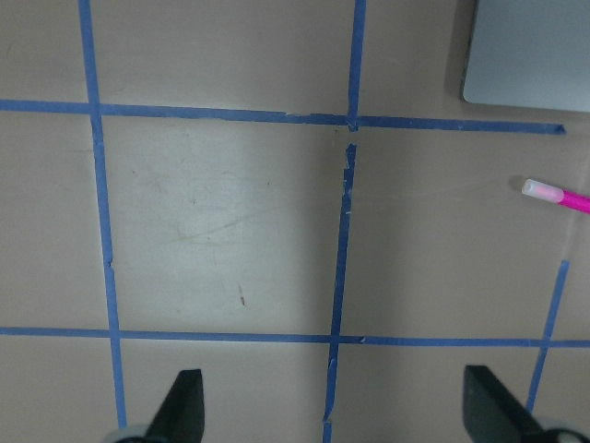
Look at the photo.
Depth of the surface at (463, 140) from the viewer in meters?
0.415
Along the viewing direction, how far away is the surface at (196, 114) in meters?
0.401
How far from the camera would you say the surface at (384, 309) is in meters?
0.469
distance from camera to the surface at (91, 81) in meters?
0.389
